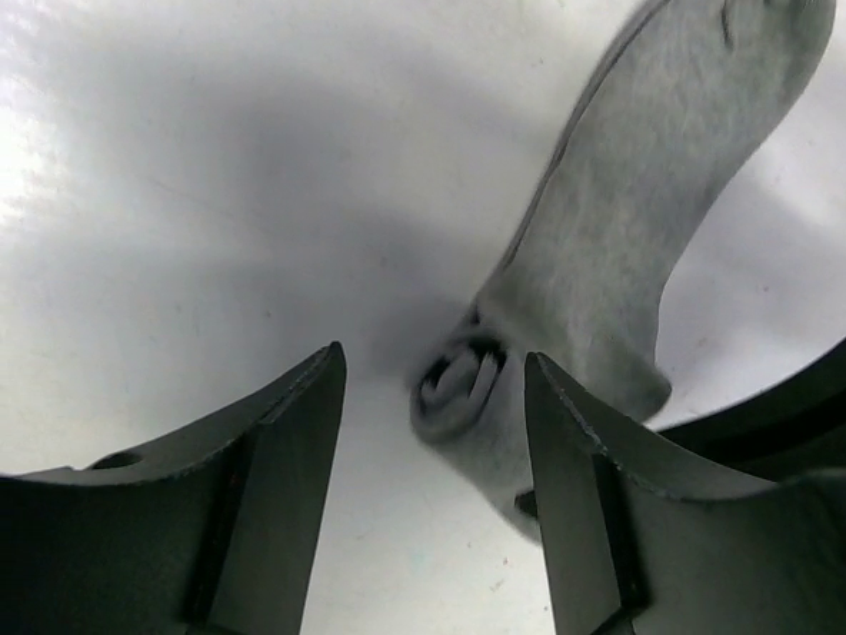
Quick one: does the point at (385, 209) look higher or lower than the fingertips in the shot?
In the shot, the point at (385, 209) appears higher than the fingertips.
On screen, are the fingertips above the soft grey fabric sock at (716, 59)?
No.
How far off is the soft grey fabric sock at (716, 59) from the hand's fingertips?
It measures 13.9 cm.
